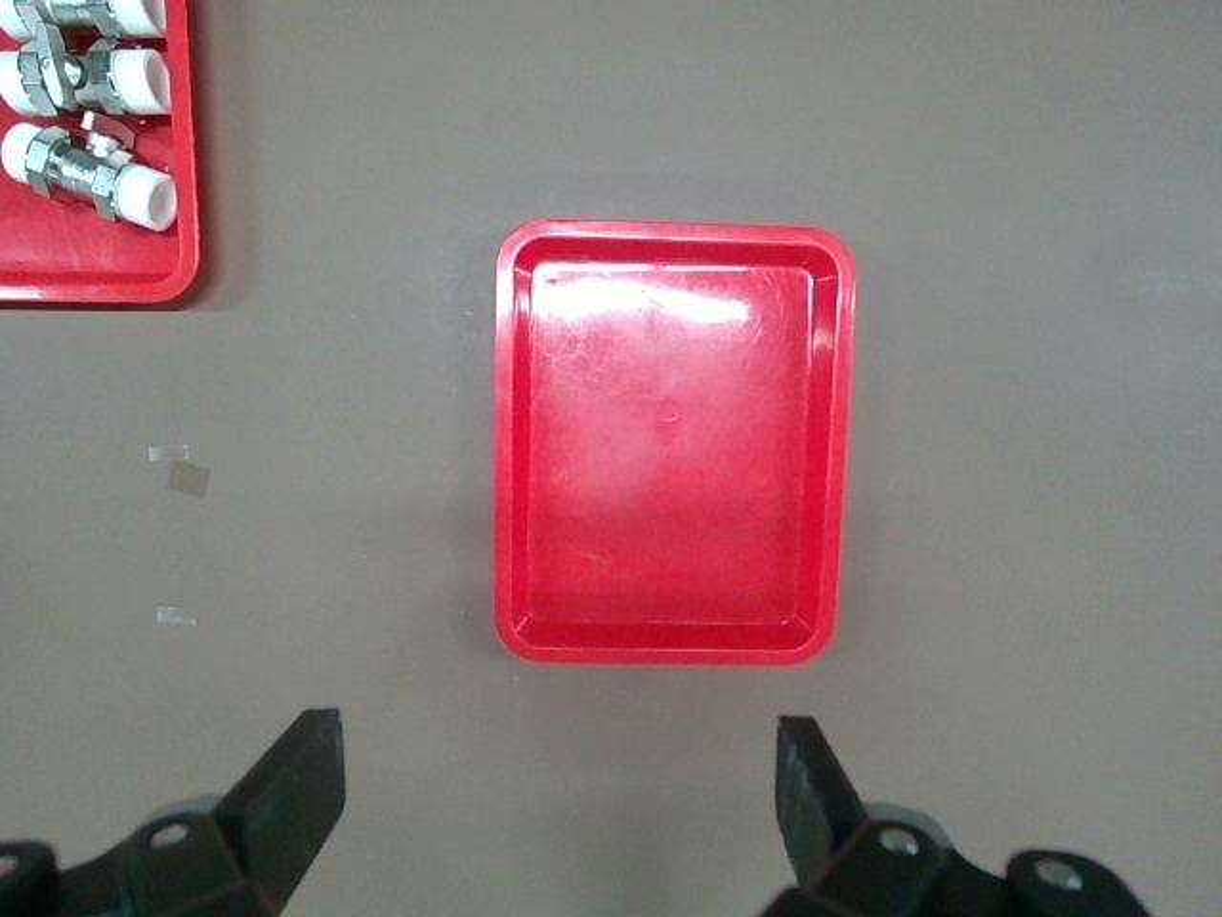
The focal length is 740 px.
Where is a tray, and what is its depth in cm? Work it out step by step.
Pixel: (669, 442)
Edge pixels: (663, 664), (677, 224)
Size in pixels = sqrt((677 - 663)**2 + (664 - 224)**2) = 440 px
Physical size ~ 33.0 cm
Depth = focal length * physical size / size in pixels = 740 * 33.0 / 440 = 55.5 cm
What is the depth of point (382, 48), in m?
0.542
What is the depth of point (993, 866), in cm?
62.6
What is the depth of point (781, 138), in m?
0.556
